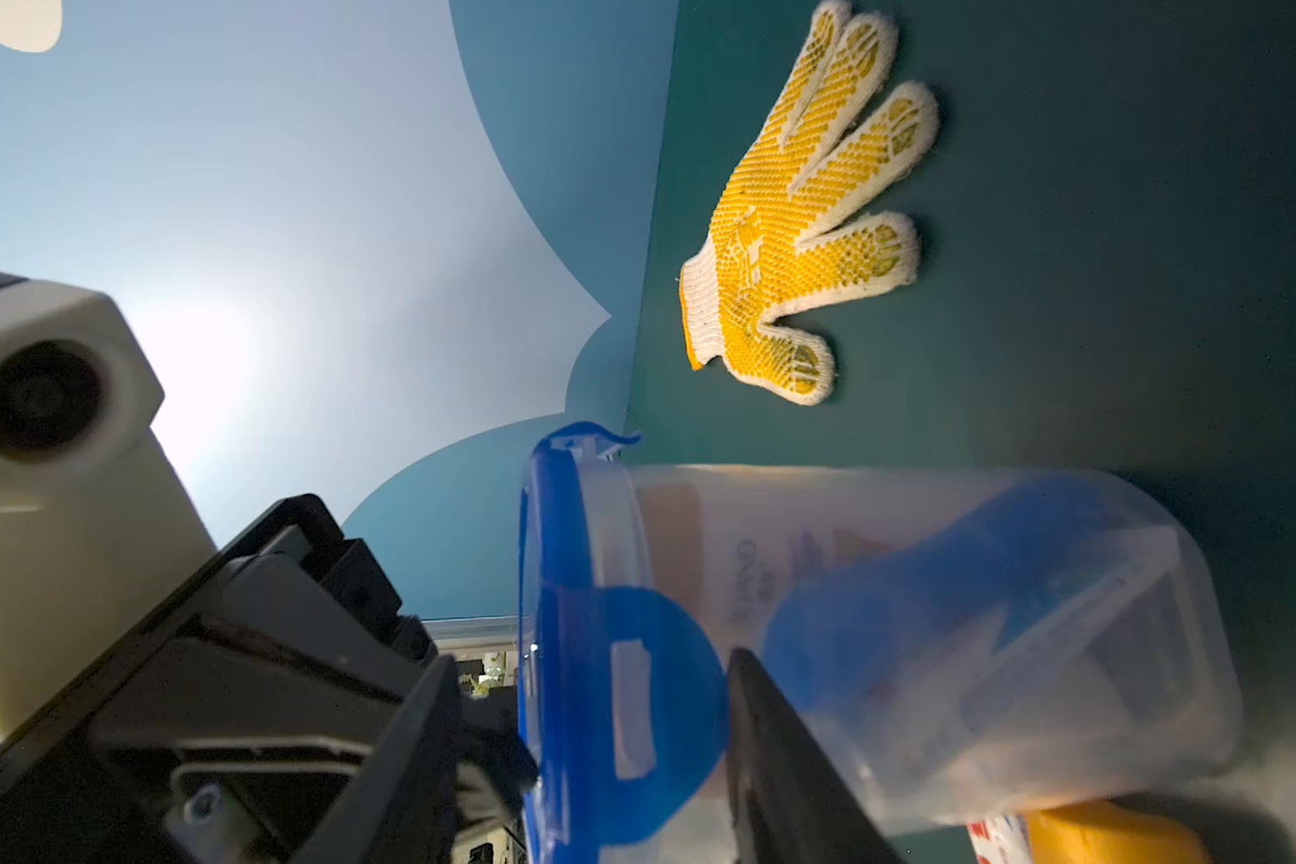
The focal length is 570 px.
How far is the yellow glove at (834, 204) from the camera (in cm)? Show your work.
Real size ≈ 15.5 cm
Edges: (742, 383), (895, 87)
Size in the image = √((895 − 742)² + (383 − 87)²) = 333 px
Distance from the camera = focal length × real size / size in the image = 570 × 15.5 / 333 = 26.5 cm
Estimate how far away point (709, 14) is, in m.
0.414
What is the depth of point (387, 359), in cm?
62.0
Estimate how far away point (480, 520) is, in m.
0.723
